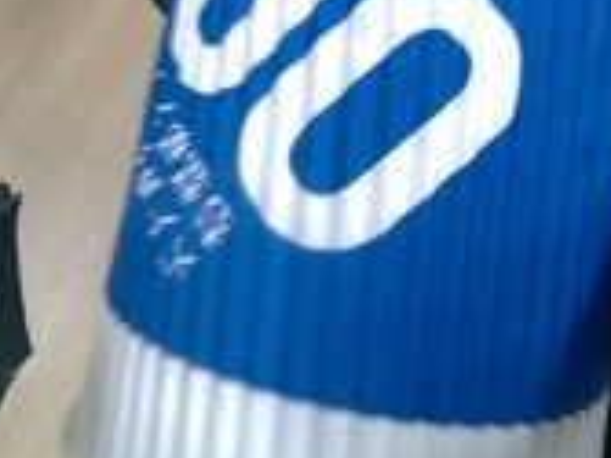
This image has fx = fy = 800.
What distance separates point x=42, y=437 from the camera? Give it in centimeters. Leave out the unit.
16
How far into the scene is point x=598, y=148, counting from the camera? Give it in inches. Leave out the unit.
3
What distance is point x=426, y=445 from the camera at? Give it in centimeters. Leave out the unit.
8
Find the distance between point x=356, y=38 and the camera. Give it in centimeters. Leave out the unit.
8
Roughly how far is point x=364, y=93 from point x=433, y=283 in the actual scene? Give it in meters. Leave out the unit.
0.02
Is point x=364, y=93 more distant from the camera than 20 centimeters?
No
